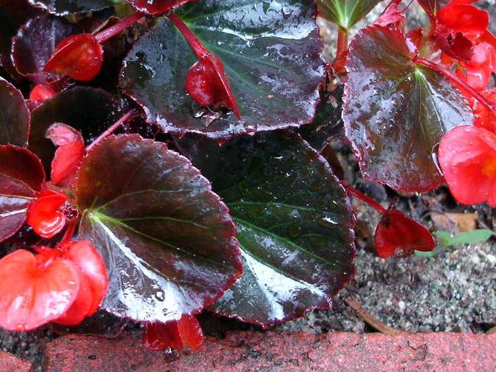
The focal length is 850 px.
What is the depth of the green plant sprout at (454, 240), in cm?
39.2
